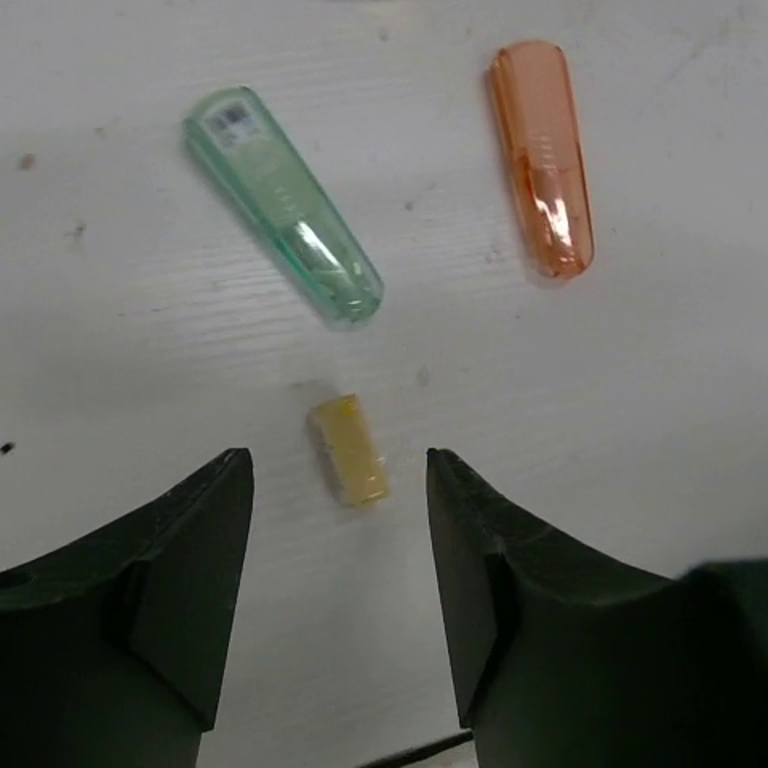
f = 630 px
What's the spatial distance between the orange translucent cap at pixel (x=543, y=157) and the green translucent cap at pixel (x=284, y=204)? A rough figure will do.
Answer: Around 9 cm, point to point.
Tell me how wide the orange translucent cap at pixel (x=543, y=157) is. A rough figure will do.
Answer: About 3 cm.
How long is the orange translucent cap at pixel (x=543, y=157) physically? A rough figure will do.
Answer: Approximately 8 cm.
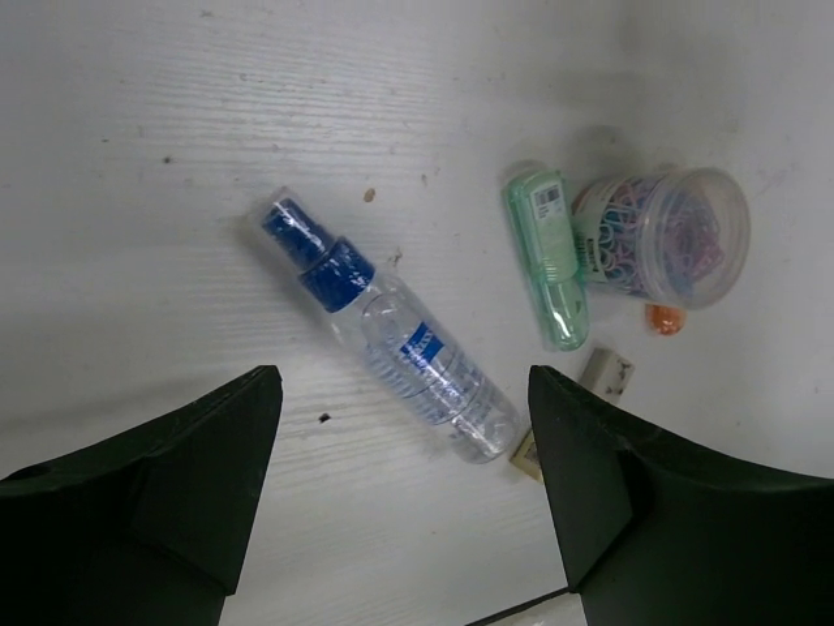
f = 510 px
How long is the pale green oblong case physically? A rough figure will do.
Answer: Approximately 9 cm.
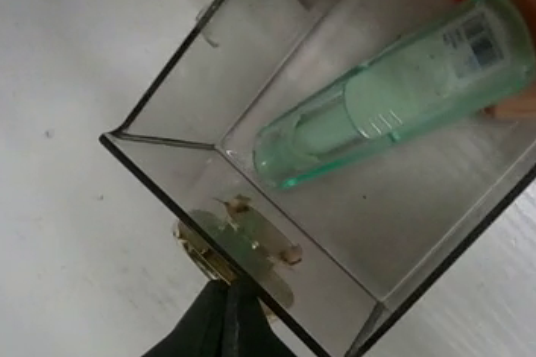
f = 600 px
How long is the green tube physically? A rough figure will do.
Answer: Approximately 9 cm.
